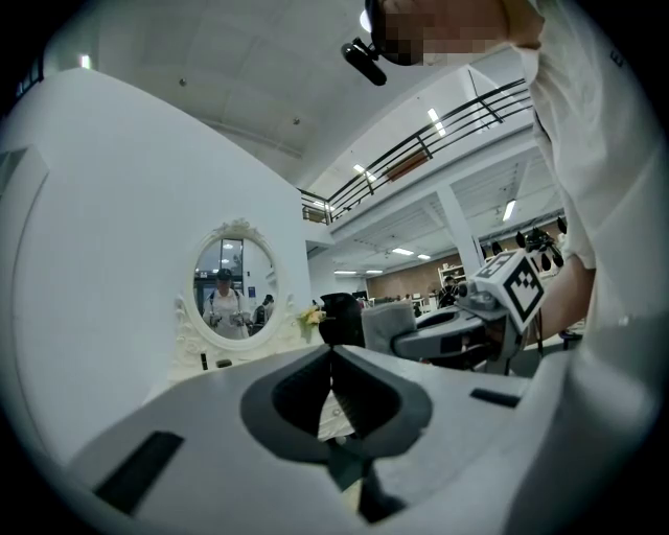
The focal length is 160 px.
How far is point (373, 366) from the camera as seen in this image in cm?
7.6

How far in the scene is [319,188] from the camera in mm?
4978

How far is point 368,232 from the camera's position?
3319 millimetres

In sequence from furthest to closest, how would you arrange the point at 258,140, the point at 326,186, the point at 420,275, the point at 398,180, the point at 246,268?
the point at 420,275 > the point at 326,186 > the point at 258,140 > the point at 398,180 > the point at 246,268

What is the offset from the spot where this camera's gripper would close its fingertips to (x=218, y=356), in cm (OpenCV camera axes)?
(-53.9, 36.2, 46.4)

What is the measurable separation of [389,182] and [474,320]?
335.8 cm

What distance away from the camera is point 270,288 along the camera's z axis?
887 mm

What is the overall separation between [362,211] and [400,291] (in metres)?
4.09

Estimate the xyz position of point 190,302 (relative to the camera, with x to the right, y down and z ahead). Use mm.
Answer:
(-651, 160, 562)

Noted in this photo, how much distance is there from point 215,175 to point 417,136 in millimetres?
3363

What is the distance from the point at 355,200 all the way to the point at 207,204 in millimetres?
3246

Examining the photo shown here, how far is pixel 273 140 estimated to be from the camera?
145.70 inches

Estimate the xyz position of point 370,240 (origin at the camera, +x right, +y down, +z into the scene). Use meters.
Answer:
(1.040, -0.752, 4.325)

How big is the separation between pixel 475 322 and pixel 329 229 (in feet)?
11.94

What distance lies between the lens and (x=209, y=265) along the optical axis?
0.69 m

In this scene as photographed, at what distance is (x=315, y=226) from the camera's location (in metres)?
3.42

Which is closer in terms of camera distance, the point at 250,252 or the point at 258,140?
the point at 250,252

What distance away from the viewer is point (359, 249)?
4.58 m

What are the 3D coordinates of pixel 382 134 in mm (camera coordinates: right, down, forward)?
(1320, -3645, 3430)

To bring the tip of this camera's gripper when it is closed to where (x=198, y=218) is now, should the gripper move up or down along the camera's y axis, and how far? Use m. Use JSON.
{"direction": "up", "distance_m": 0.311}

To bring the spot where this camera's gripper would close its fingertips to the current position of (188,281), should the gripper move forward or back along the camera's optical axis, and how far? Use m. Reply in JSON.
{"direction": "forward", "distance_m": 0.469}

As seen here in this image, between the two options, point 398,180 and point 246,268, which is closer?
point 246,268

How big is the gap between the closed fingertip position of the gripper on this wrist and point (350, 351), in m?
0.01

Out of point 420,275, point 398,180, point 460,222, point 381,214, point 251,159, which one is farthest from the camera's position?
point 420,275

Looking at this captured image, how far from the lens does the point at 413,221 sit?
3.37 metres

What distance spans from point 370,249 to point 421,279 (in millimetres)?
2613

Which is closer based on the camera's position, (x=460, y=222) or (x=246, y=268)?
(x=246, y=268)
